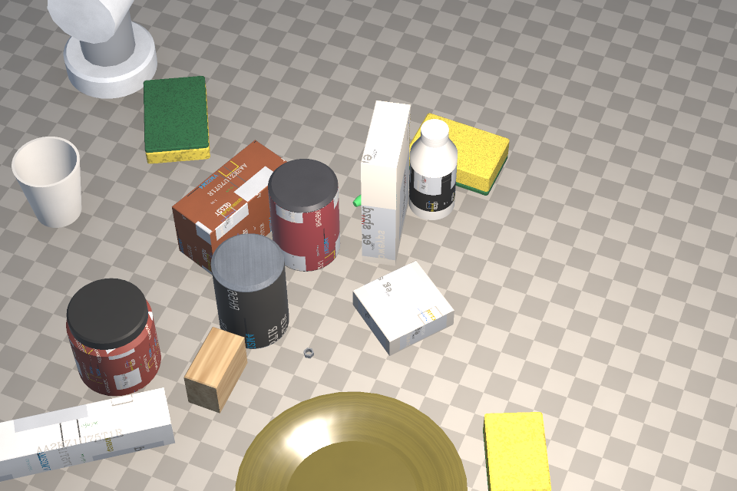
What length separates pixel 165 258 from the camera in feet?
5.35

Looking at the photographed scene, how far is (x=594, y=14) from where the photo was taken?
6.116 feet

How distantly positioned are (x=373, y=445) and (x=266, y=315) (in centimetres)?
17.1

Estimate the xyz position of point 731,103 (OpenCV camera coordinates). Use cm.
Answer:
(43.3, -16.9, 176.9)

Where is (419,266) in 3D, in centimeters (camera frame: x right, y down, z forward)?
(5.5, 2.3, 158.7)

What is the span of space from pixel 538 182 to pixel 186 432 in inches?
19.70

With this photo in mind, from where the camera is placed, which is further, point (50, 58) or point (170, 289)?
point (50, 58)

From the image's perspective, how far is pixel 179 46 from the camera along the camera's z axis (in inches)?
72.20

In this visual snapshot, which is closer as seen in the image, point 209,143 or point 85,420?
point 85,420

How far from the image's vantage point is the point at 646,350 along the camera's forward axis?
5.092ft

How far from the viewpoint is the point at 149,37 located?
179.4cm

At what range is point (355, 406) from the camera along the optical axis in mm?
1493

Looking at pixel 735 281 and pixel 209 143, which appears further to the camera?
pixel 209 143

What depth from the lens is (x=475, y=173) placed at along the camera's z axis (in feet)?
5.45

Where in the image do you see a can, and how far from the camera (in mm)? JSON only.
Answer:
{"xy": [251, 288], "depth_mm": 1471}

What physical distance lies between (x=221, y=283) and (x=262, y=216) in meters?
0.16

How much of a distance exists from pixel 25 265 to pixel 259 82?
1.212ft

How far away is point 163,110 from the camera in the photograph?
1731mm
